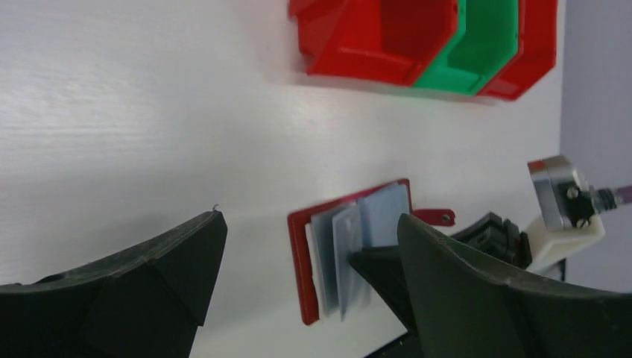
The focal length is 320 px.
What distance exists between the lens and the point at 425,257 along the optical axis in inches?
4.21

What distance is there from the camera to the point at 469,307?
2.97 inches

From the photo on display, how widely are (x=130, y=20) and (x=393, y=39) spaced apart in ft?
0.724

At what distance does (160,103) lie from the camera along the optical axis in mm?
206

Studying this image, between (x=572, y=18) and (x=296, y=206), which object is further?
(x=572, y=18)

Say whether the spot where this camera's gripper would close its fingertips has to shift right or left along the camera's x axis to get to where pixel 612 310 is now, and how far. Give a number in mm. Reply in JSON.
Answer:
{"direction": "right", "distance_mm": 43}

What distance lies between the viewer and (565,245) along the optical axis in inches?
7.80

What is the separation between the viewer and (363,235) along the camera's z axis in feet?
1.051

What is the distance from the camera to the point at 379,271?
0.876 ft

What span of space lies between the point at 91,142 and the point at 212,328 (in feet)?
0.491

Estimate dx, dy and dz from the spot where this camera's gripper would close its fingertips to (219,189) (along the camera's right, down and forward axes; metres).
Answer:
(-0.068, -0.011, 0.084)

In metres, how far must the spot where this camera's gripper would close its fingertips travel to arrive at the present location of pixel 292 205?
0.124

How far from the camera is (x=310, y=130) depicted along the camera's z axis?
0.917 feet

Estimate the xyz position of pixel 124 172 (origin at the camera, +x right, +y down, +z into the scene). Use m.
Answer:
(-0.120, -0.006, 0.196)

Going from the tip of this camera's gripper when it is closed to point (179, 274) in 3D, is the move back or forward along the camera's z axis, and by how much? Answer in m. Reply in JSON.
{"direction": "back", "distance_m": 0.047}

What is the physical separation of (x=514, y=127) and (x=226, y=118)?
1.614ft

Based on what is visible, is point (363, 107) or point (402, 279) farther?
point (363, 107)

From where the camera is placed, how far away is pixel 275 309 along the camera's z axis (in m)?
0.268

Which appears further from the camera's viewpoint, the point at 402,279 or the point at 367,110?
the point at 367,110

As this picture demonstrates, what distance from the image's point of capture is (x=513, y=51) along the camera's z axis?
1.110ft

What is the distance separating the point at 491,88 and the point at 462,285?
384 millimetres

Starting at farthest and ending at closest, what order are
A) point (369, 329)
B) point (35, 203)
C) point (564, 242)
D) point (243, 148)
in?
point (369, 329), point (243, 148), point (564, 242), point (35, 203)

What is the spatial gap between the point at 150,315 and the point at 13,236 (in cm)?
14.1

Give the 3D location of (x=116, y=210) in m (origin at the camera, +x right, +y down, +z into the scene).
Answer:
(-0.124, 0.017, 0.195)

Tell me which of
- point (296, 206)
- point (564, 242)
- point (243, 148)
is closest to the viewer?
point (564, 242)

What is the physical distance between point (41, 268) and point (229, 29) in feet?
0.618

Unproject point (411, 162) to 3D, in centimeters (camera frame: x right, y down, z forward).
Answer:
(10.4, -2.3, 36.9)
